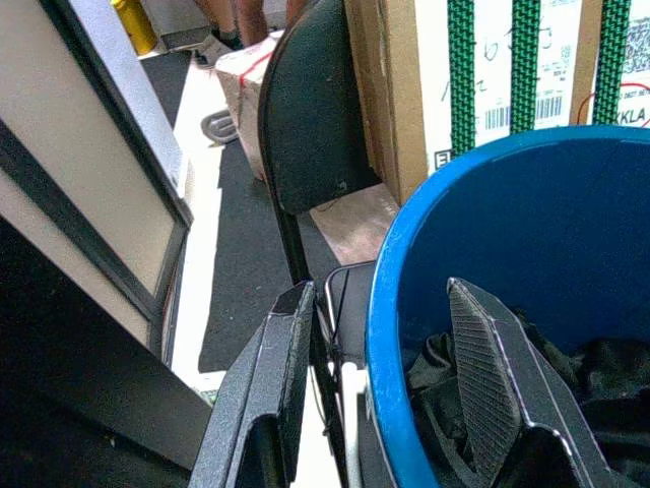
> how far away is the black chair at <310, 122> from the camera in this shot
The black chair at <310, 122> sits about 346 millimeters away.
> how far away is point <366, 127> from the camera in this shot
Point <366, 127> sits about 341 millimeters away.
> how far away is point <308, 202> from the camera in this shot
Point <308, 202> sits about 378 millimeters away.
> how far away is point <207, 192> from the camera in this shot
Point <207, 192> sits about 1135 millimeters away.
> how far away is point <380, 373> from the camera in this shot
Point <380, 373> sits about 161 millimeters away.
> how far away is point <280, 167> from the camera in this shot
Point <280, 167> sits about 359 millimeters away.
